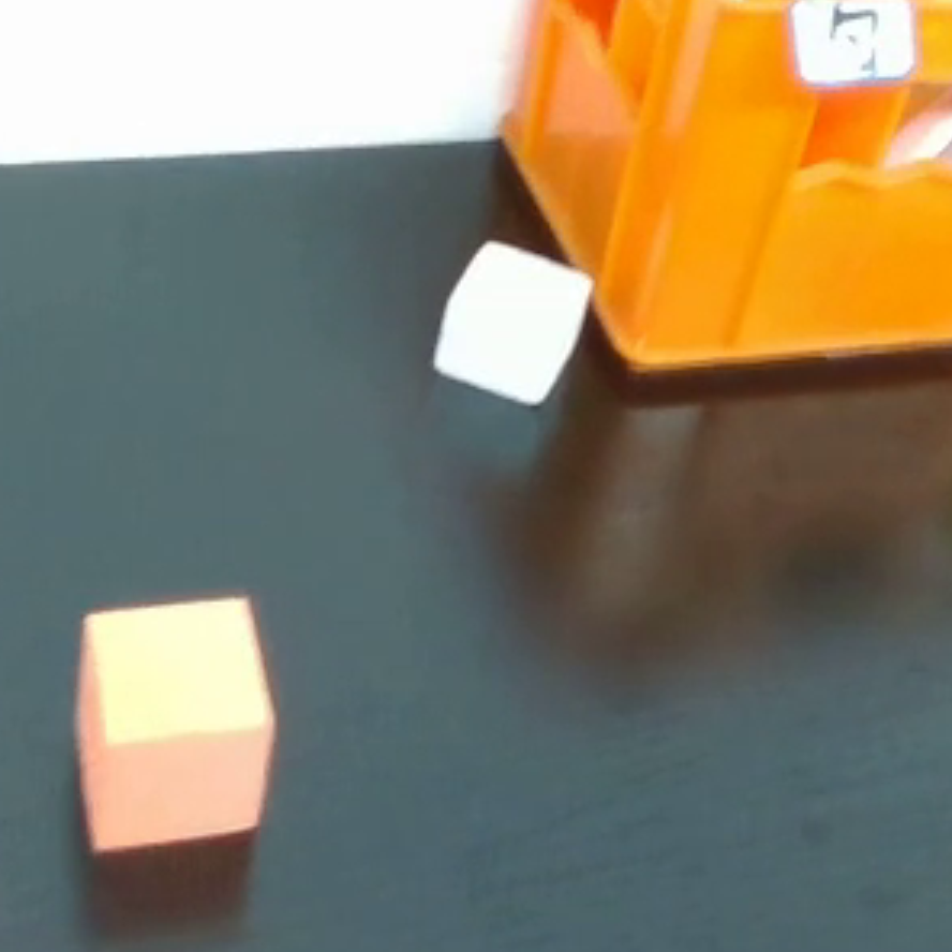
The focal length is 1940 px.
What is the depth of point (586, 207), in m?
0.63
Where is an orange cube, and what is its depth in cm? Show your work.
Pixel: (172, 693)
Opposite edges: (161, 604), (187, 838)
Size in pixels = sqrt((187 - 161)**2 + (838 - 604)**2) = 235 px
True size ~ 5.2 cm
Distance = focal length * true size / size in pixels = 1940 * 5.2 / 235 = 42.9 cm
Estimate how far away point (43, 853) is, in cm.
43.2
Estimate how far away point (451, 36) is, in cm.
67.2
